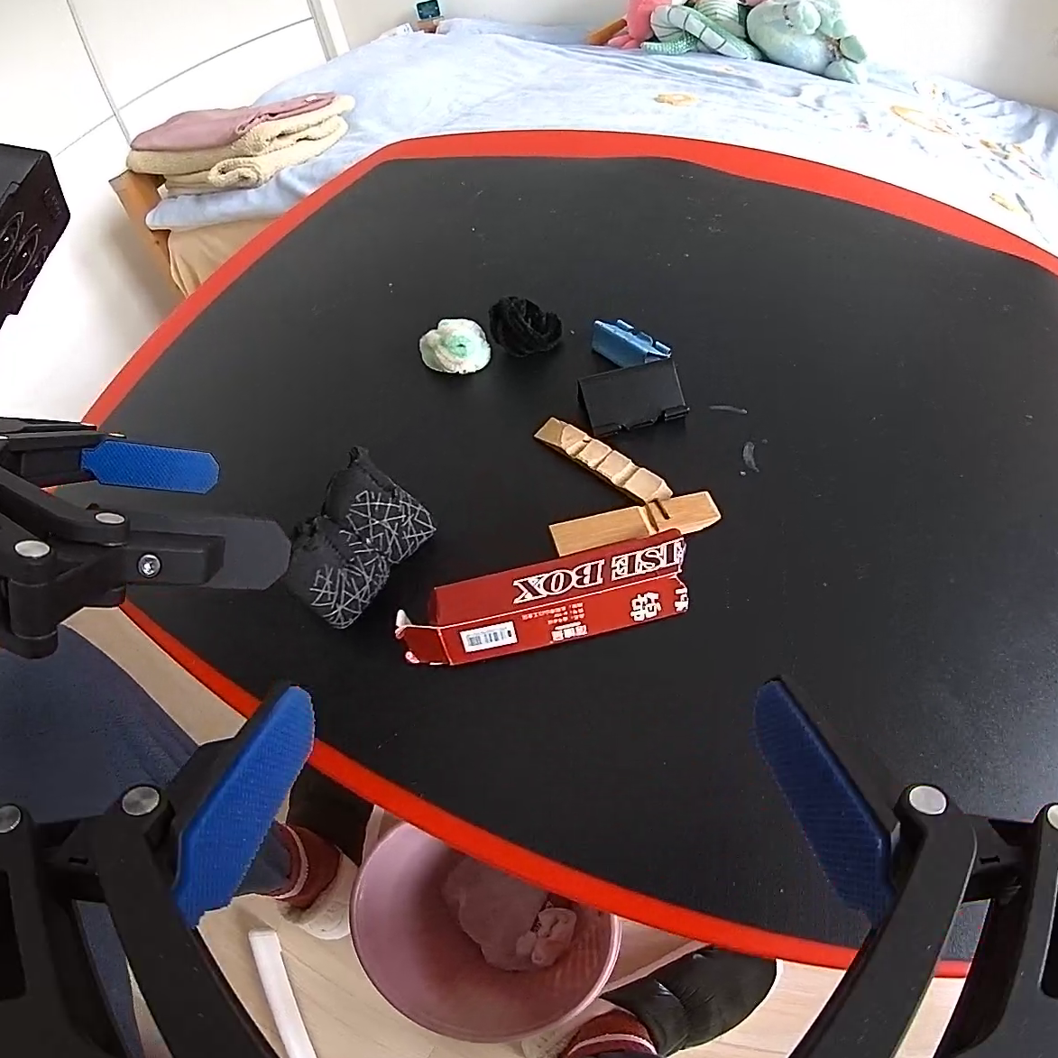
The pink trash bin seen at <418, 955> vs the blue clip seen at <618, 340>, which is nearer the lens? The blue clip is nearer the lens.
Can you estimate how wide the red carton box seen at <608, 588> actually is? Around 2.6 cm, I'd say.
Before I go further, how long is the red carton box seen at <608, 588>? Maybe 9.0 cm.
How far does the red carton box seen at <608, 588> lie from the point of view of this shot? Its depth is about 16.7 cm.
